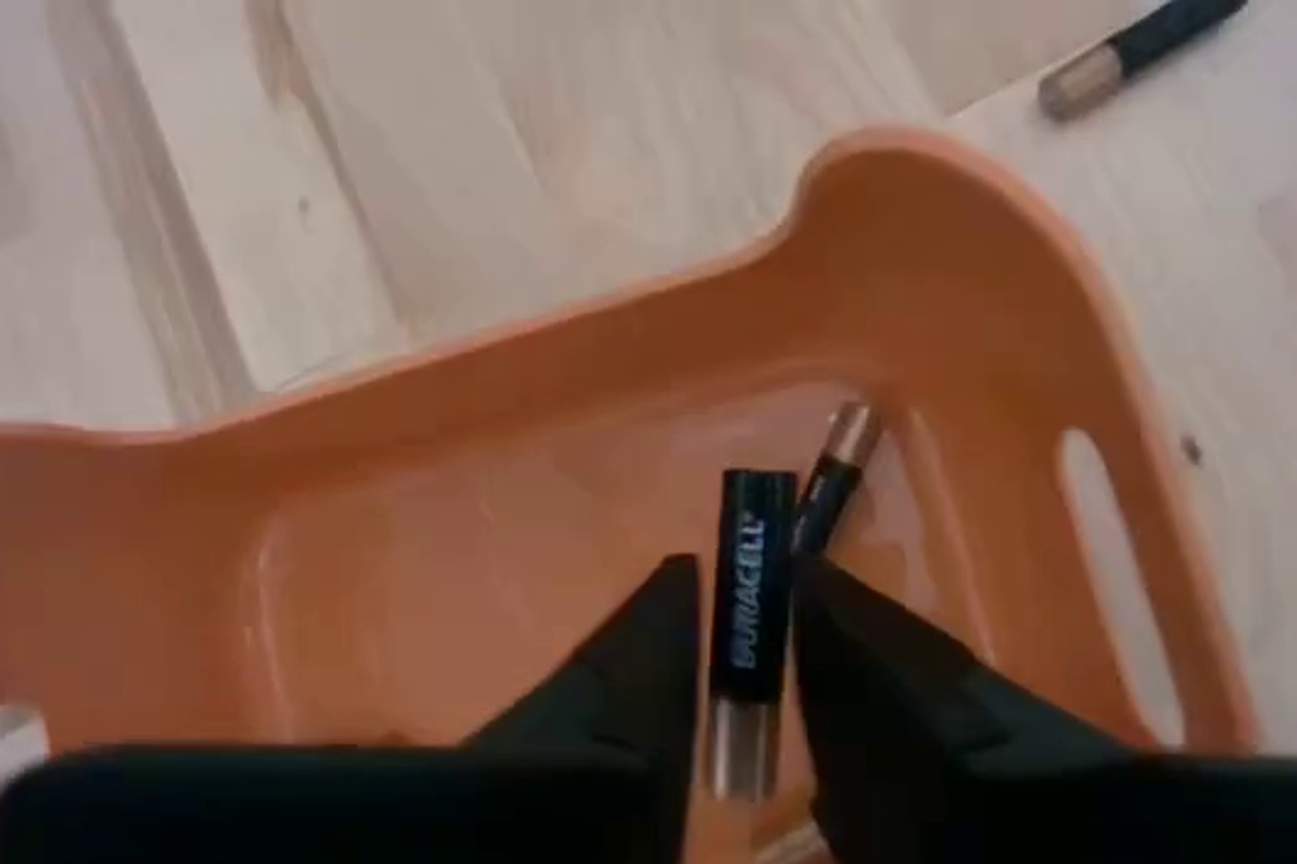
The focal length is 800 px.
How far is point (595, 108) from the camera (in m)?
0.20
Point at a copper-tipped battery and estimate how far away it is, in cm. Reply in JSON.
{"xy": [1087, 81], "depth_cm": 17.5}
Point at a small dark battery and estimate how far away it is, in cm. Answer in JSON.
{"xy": [759, 490], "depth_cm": 10.3}
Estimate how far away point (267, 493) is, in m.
0.20
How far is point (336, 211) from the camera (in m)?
0.22
